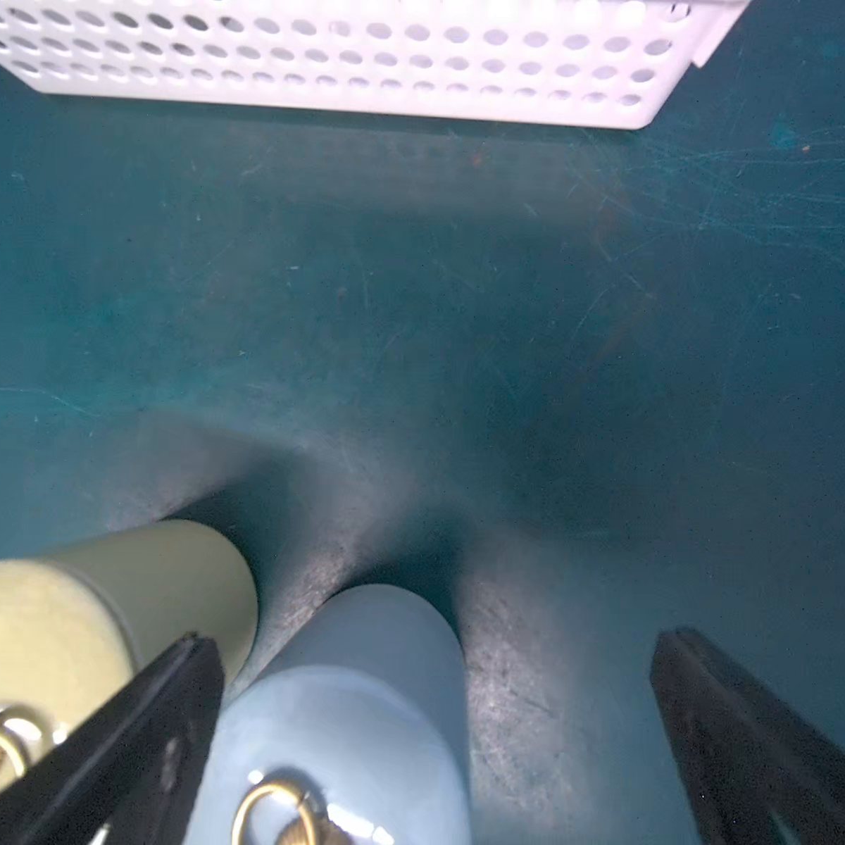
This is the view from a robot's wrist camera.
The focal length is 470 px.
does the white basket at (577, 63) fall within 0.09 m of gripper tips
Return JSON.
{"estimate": false}

